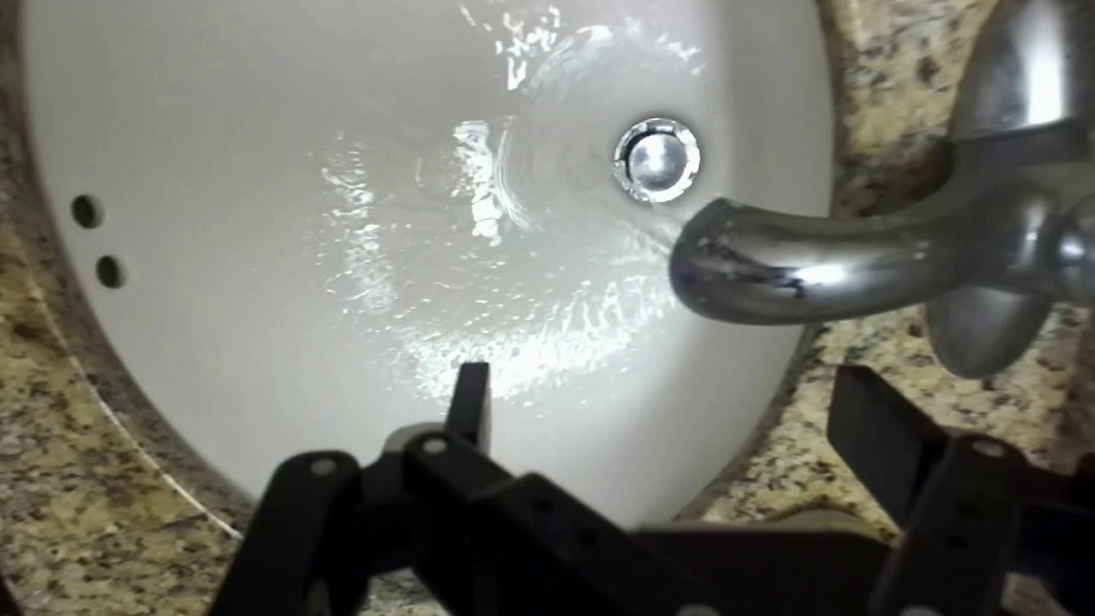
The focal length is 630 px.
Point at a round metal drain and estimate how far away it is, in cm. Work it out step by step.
Location: (655, 159)
Opposite edges: (613, 160), (699, 160)
Apparent size = 699 - 613 = 86 px
Real size ≈ 5.5 cm
Distance from the camera = focal length · real size / apparent size = 630 · 5.5 / 86 = 40.3 cm
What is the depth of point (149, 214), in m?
0.321
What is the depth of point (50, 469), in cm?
31.4
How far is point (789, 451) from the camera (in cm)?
30.3
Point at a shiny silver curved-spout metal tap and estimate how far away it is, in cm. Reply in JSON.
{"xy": [982, 253], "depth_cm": 19.8}
